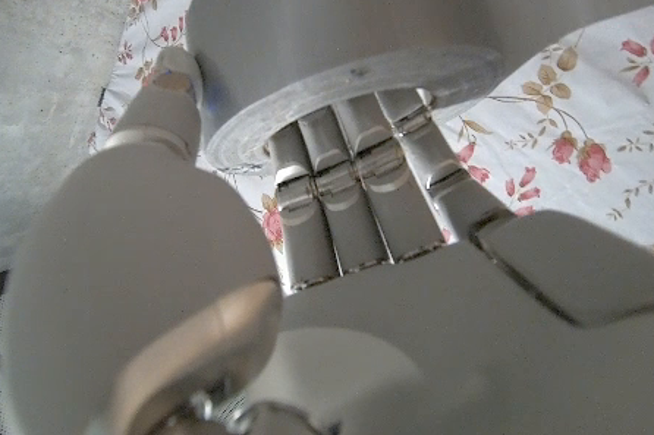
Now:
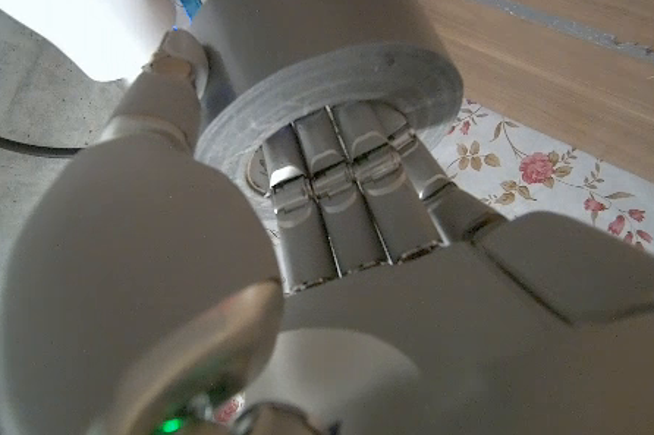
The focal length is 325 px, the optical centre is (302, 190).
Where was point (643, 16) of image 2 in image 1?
out of view
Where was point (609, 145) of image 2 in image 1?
out of view
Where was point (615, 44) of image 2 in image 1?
out of view
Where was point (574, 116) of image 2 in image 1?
out of view
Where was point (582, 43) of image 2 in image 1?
out of view
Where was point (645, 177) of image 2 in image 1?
out of view
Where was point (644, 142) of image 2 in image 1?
out of view
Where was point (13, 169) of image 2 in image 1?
out of view
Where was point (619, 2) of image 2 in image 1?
out of view
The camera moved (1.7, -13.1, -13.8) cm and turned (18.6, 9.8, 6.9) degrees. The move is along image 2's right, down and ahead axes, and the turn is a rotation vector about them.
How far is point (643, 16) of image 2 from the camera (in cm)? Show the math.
Same point in image 1: out of view, so can't triangulate
Estimated depth ≈ 23.7 cm
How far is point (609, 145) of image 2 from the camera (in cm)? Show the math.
Same point in image 1: out of view, so can't triangulate
Estimated depth ≈ 41.0 cm
